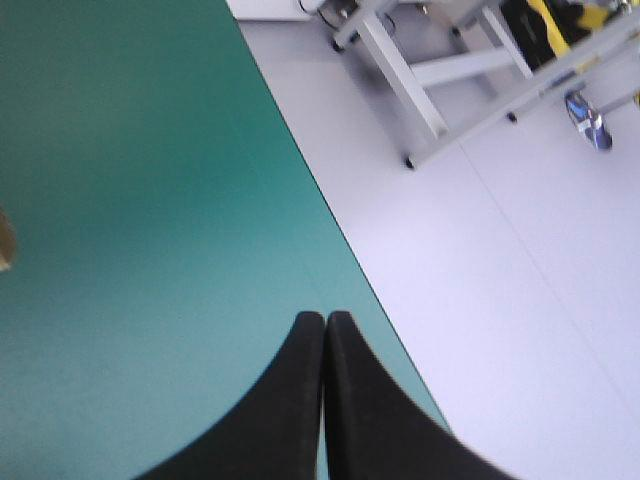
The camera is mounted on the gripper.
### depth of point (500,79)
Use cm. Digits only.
188.0

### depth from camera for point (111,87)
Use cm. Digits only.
35.7

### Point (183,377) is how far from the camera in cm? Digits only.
30.4

